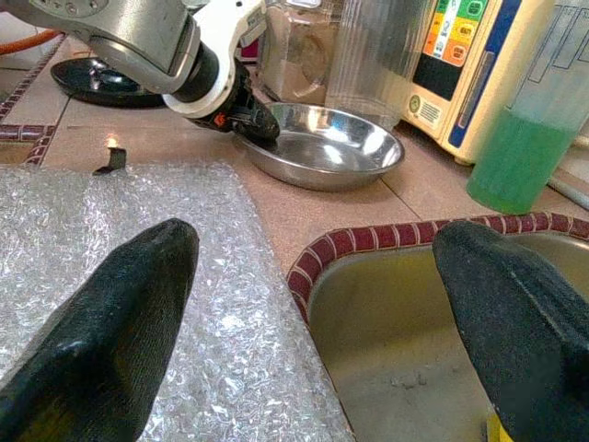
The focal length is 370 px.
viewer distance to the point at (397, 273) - 303 mm.
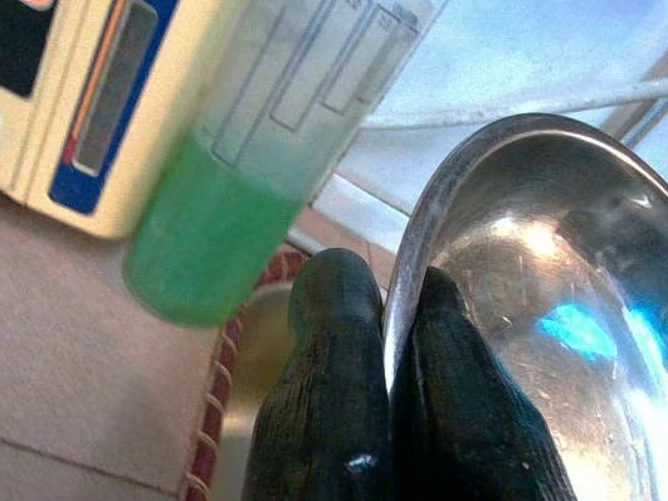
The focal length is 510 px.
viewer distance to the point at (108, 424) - 182 mm.
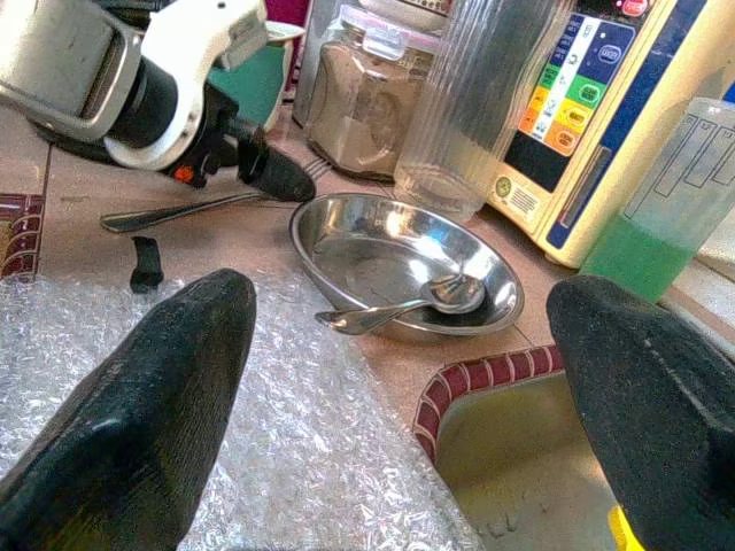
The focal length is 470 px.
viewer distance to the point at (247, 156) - 301 mm.
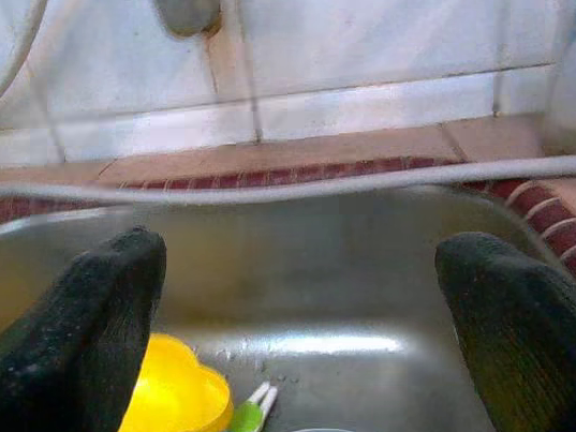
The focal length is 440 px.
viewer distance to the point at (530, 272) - 72 mm.
